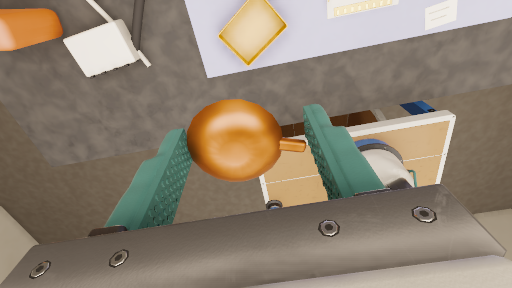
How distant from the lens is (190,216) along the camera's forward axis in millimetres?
1985

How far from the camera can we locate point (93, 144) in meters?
0.766

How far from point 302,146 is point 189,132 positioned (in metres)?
0.064

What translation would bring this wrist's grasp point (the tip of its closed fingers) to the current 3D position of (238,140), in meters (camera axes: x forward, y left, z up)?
(-0.015, 0.003, -0.005)

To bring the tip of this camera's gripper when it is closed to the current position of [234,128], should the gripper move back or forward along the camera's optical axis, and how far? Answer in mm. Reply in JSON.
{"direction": "back", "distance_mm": 19}

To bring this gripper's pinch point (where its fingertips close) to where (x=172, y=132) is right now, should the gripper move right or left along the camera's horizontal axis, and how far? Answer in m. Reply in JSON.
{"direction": "left", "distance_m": 0.041}

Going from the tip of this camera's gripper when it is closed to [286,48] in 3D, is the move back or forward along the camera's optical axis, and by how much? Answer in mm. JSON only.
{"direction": "forward", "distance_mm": 475}

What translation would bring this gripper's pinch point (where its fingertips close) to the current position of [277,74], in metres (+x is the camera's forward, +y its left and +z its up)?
(0.516, -0.062, 0.173)

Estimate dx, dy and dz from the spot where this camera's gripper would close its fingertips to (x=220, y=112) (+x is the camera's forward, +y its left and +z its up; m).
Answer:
(-0.020, 0.012, 0.009)

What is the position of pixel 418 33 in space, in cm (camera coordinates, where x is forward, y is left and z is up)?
(61.7, -39.0, 26.5)

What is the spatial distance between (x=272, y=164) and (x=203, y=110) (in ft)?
0.167

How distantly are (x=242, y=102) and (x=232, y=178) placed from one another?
0.047 meters

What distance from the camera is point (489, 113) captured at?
157.6 centimetres

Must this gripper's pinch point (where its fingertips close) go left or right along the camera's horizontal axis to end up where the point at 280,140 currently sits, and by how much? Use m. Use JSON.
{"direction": "right", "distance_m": 0.020}

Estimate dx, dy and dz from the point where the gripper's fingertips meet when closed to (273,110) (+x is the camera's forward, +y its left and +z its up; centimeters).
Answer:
(56.9, -5.5, 8.7)

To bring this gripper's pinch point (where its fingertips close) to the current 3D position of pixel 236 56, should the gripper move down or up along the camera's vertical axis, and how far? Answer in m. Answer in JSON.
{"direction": "up", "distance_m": 0.209}

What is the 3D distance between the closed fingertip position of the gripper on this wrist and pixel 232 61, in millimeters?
530

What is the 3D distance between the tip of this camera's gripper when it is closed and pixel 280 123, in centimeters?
59.9

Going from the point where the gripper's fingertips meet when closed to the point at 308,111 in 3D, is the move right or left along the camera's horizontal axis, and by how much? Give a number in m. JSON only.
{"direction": "right", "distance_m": 0.034}

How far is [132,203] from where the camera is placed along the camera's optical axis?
0.322ft
